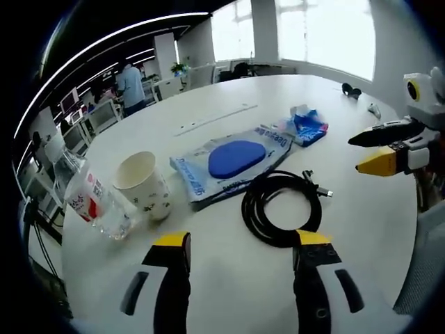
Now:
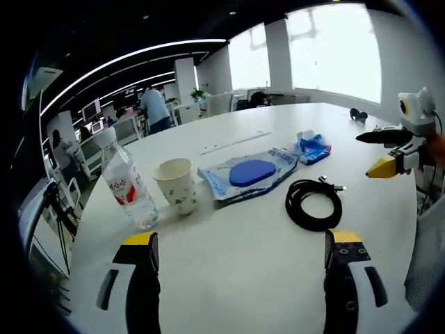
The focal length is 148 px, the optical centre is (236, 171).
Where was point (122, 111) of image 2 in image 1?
[101, 95]
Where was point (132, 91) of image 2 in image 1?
[109, 73]
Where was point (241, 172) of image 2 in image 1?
[223, 160]
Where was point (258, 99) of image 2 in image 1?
[242, 69]
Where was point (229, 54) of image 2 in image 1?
[211, 27]
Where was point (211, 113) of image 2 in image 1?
[191, 86]
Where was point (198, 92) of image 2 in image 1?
[179, 66]
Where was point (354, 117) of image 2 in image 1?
[346, 92]
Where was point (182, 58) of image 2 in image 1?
[161, 33]
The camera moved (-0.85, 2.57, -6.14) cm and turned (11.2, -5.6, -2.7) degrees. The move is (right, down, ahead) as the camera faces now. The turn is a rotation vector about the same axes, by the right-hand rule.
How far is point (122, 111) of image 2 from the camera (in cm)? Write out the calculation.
Same point in image 1: (101, 95)
Lens distortion: too large to triangulate
Depth by eye ≈ 193.7 cm
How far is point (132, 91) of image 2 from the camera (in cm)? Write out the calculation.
Same point in image 1: (109, 73)
Lens distortion: too large to triangulate
Depth by eye ≈ 221.6 cm
